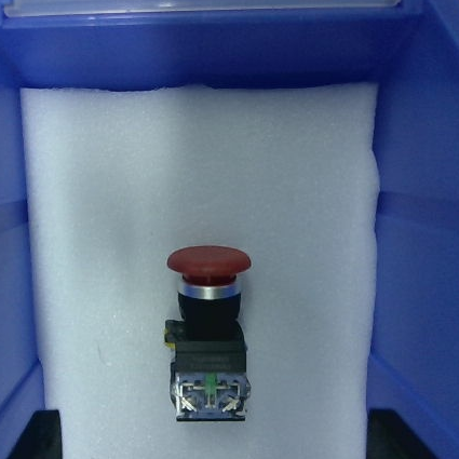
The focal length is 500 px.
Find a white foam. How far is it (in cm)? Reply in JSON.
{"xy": [139, 175], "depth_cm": 24.5}
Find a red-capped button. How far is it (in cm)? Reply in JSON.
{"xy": [212, 265], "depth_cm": 21.5}
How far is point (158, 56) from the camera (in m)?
0.220
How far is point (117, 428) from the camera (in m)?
0.263
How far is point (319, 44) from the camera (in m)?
0.213
